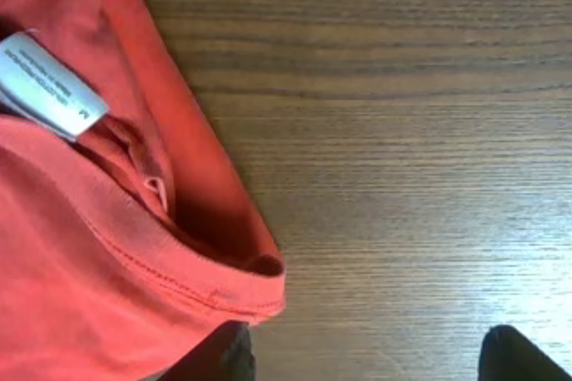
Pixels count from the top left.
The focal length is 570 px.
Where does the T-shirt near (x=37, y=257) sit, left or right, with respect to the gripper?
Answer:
left
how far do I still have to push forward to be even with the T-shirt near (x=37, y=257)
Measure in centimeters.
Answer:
11.7 centimeters
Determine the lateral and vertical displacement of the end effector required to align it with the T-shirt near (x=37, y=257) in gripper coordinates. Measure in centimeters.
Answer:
13.3 centimeters left; 6.6 centimeters down
